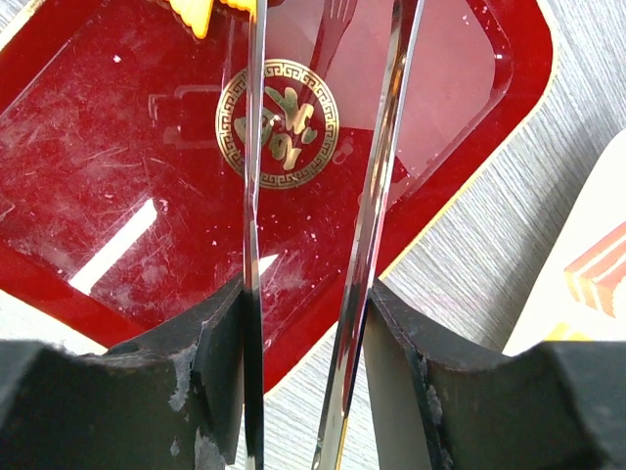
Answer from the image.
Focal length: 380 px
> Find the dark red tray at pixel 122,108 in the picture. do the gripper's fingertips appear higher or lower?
lower
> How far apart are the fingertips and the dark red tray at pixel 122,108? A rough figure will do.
10 centimeters
